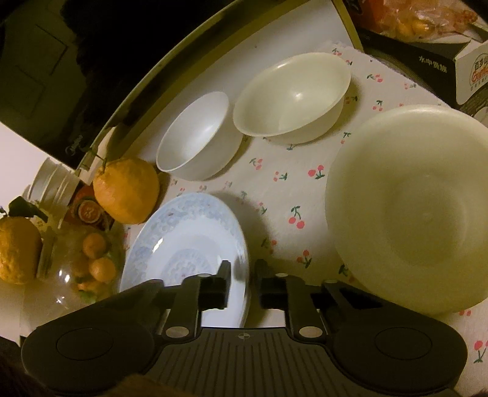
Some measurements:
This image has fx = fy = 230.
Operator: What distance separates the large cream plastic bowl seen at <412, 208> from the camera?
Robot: 119 millimeters
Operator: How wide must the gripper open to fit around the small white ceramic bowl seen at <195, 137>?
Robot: 86 millimeters
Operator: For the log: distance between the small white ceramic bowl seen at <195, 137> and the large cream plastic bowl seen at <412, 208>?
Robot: 259 millimeters
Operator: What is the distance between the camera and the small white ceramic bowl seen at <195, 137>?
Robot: 286 millimeters
